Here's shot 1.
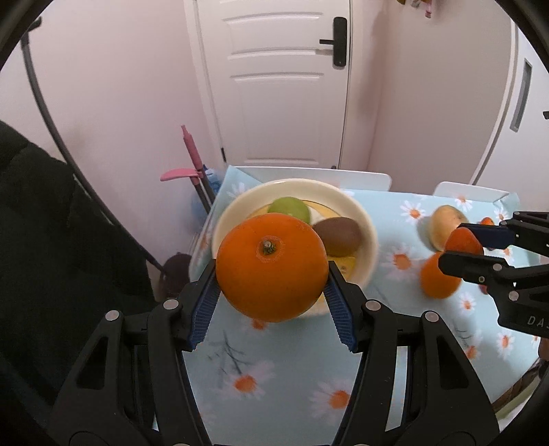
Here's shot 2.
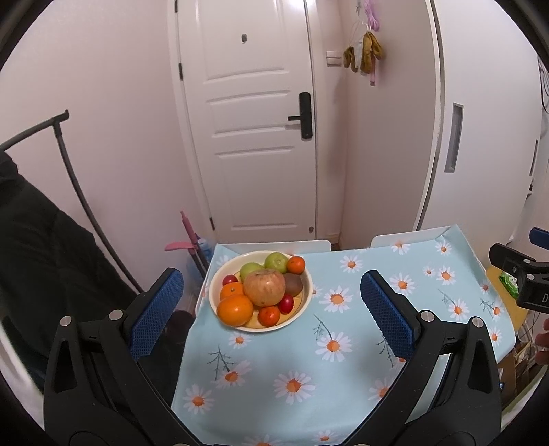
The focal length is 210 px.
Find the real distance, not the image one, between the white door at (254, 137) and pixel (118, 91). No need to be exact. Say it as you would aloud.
Eighty centimetres.
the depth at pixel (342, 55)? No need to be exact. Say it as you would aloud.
Ninety centimetres.
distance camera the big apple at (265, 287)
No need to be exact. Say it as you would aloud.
Thirty-two centimetres.
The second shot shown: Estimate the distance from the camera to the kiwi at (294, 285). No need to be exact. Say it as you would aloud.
Thirty-seven centimetres.
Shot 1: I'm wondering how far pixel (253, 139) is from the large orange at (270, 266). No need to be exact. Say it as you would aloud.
One hundred twenty-five centimetres.
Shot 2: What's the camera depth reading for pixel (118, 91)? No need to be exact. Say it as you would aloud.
Fifty-eight centimetres.
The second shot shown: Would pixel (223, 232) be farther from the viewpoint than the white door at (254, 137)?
Yes.
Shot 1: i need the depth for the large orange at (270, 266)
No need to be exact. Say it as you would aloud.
Eight centimetres.
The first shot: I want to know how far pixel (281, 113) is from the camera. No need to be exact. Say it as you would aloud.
One hundred nine centimetres.
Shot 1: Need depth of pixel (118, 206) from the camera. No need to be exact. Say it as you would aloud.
Fifty-seven centimetres.
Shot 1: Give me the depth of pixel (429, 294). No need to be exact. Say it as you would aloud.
Nineteen centimetres.
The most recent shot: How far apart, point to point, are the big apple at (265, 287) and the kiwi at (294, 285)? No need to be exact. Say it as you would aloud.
Eight centimetres.
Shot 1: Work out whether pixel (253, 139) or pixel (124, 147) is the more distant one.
Pixel (253, 139).
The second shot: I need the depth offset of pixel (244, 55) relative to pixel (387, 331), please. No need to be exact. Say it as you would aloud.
Eighty-six centimetres.
